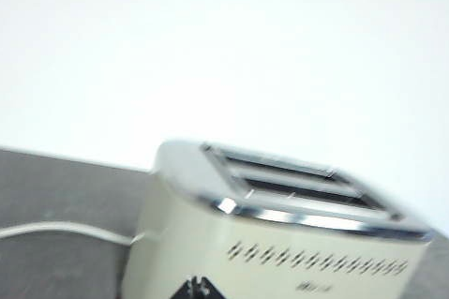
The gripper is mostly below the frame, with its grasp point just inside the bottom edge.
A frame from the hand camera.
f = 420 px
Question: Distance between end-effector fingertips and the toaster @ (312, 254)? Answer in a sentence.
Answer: The gap between the jaw tips and the toaster @ (312, 254) is about 20.8 cm.

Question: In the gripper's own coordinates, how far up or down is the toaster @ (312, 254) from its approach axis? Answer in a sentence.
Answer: The gripper's vertical error to the toaster @ (312, 254), expressed in its own frame, is 7.5 cm down.

